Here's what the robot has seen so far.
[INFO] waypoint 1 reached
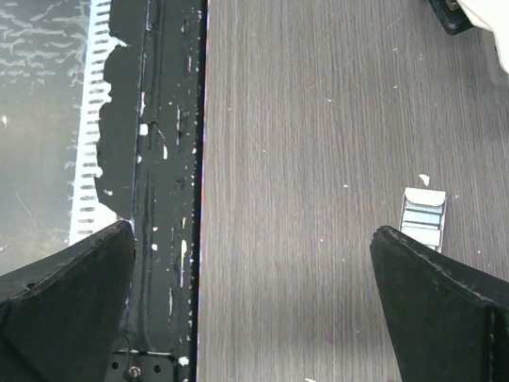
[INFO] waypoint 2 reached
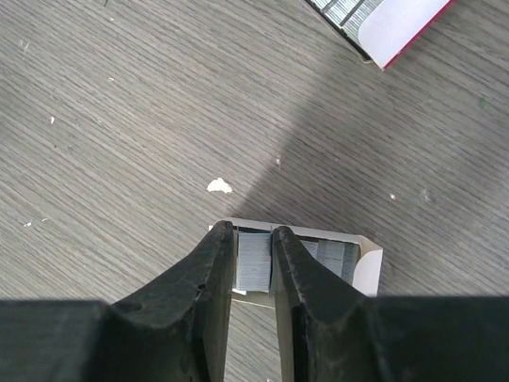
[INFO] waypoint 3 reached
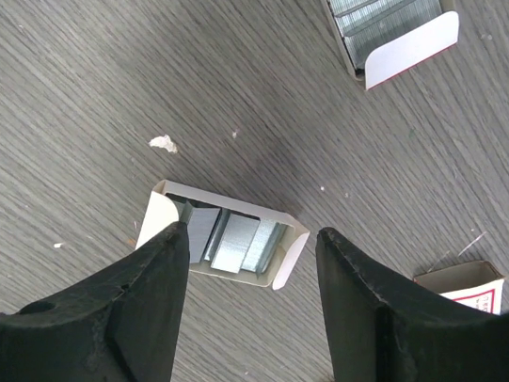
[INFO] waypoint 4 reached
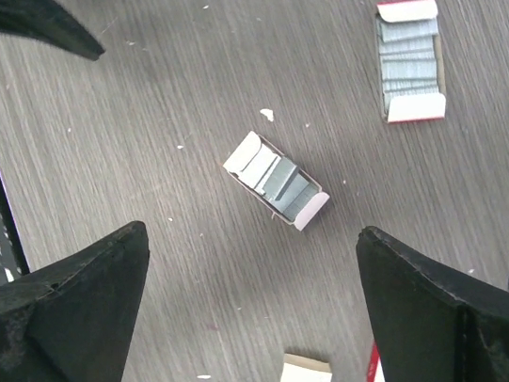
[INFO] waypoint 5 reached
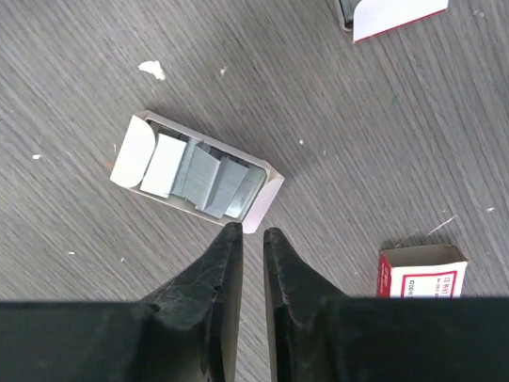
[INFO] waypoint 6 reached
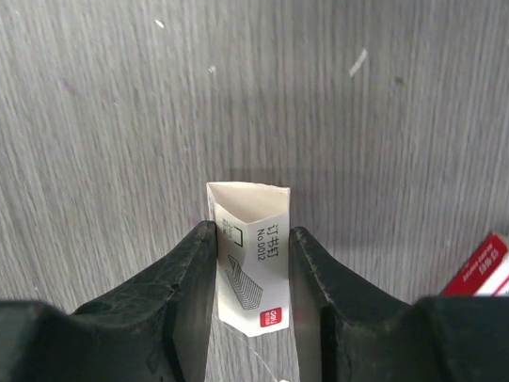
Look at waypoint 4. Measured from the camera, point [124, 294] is 125 mm away.
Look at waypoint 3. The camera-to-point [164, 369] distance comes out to 113 mm.
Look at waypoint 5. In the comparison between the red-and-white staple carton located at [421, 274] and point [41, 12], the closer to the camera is point [41, 12].
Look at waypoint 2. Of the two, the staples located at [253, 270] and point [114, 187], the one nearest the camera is the staples located at [253, 270].
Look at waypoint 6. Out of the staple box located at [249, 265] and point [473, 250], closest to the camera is the staple box located at [249, 265].
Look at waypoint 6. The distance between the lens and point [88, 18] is 142 mm.
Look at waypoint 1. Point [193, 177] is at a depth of 374 mm.
